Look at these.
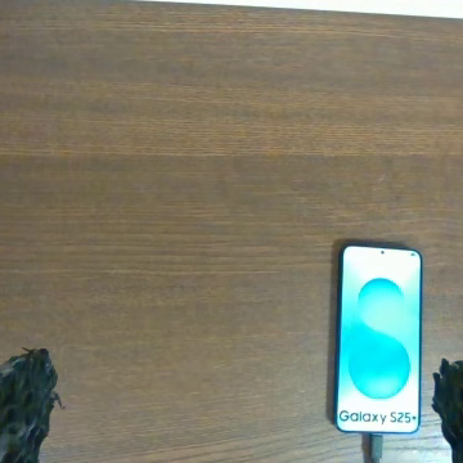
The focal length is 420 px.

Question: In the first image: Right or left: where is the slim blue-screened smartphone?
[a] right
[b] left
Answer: [a]

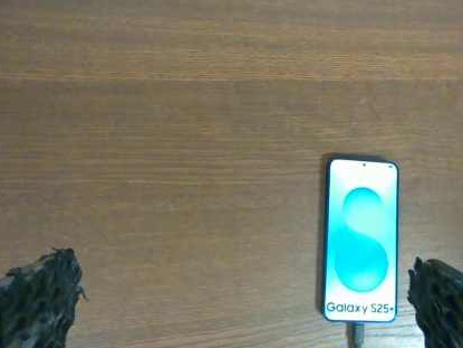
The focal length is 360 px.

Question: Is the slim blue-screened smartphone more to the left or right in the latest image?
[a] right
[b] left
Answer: [a]

